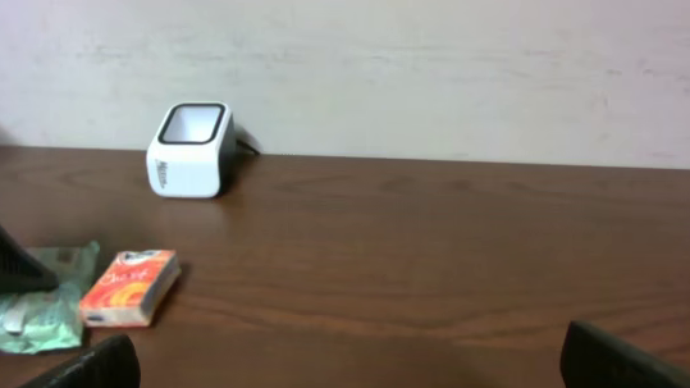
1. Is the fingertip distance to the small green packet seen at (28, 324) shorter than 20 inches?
yes
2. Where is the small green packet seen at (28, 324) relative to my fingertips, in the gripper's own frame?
9.1 inches to the left, 5.0 inches down, 6.6 inches forward
